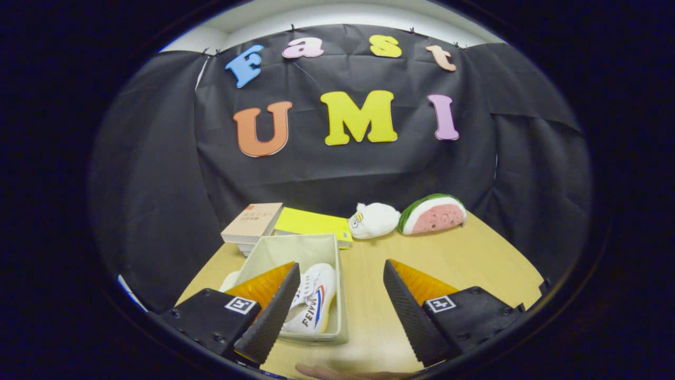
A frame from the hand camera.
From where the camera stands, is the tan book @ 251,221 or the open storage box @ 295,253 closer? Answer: open storage box
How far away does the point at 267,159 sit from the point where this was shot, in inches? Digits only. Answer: 28.1
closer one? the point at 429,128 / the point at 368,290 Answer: point at 368,290
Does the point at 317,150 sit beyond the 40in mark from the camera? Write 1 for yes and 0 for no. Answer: 0
